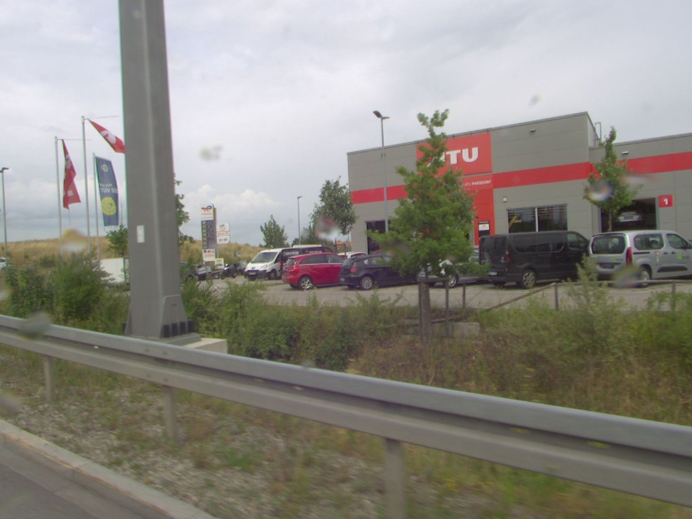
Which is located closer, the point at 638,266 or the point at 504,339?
the point at 504,339

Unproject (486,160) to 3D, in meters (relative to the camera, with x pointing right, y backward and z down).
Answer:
(9.82, -35.01, -6.63)

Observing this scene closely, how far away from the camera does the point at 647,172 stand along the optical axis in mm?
31191

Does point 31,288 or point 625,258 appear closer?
point 31,288

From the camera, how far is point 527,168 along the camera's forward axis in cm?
3373

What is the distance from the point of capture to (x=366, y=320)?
1450 centimetres

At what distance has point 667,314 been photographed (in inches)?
398

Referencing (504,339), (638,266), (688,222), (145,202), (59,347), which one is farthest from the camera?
(688,222)

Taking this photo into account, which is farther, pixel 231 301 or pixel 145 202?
pixel 231 301

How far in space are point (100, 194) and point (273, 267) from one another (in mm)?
11029

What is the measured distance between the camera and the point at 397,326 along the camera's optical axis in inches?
535

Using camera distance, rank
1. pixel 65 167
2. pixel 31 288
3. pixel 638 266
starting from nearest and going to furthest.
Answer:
pixel 31 288 < pixel 638 266 < pixel 65 167

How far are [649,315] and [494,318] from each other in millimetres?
3406

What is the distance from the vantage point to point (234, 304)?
16.2 m

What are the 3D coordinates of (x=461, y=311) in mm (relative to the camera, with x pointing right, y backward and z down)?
(3147, -13718, 1353)

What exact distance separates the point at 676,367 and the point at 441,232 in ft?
17.7

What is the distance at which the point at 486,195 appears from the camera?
35.1 m

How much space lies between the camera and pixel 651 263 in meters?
16.3

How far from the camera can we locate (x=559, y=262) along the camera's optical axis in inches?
719

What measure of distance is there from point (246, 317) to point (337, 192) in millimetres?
11391

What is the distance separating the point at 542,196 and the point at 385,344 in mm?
24033

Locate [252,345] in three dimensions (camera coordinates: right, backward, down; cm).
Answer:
(-263, -1392, 233)

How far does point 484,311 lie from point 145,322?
9.55m
